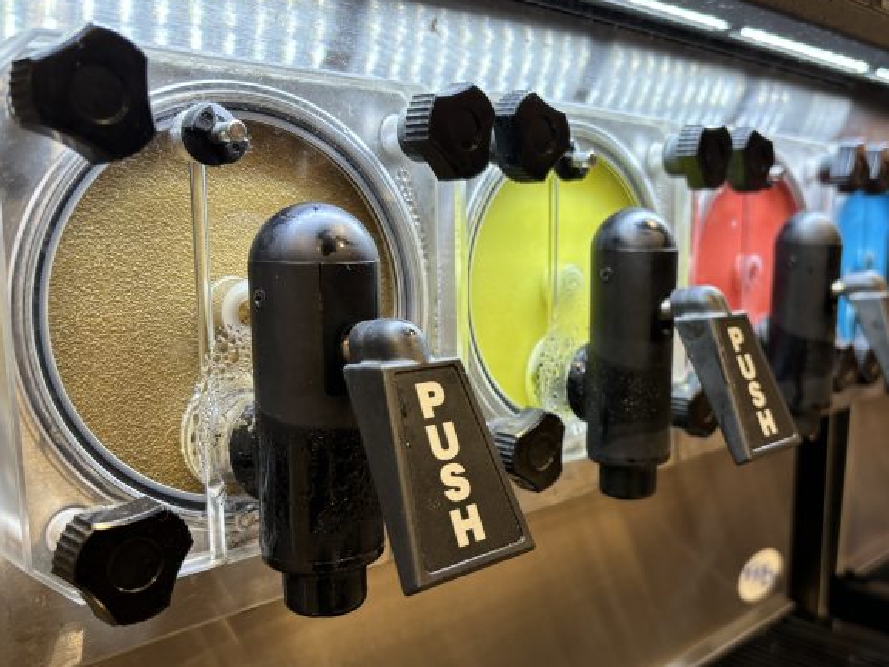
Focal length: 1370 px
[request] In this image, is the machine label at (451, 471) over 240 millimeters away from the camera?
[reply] yes
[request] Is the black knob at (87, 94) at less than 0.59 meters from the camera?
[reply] yes
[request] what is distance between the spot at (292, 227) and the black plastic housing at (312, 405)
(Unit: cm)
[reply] roughly 6.3 centimeters
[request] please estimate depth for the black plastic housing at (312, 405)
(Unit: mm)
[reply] roughly 487 millimeters
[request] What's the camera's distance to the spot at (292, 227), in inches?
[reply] roughly 19.1 inches
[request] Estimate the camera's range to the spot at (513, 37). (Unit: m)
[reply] roughly 0.710 meters
